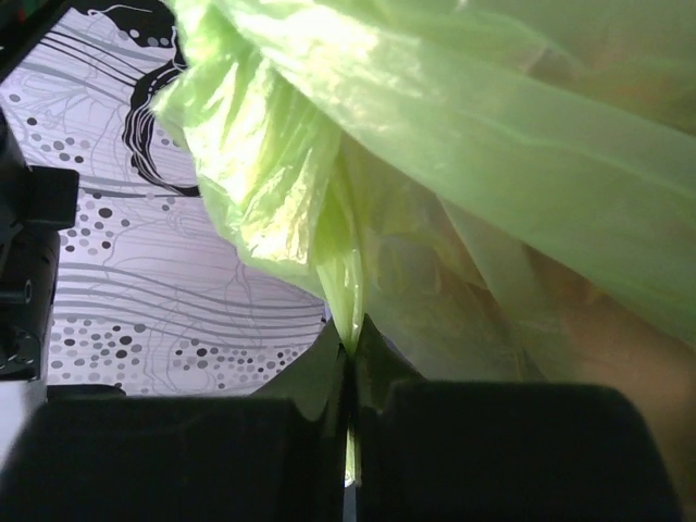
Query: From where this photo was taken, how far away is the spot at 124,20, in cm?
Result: 56.4
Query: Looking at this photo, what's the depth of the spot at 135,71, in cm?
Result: 58.2
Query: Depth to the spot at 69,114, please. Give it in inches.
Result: 21.8
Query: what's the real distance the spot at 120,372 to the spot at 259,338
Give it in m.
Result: 0.225
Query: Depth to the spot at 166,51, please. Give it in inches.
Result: 23.5
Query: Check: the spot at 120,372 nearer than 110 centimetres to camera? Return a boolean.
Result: True
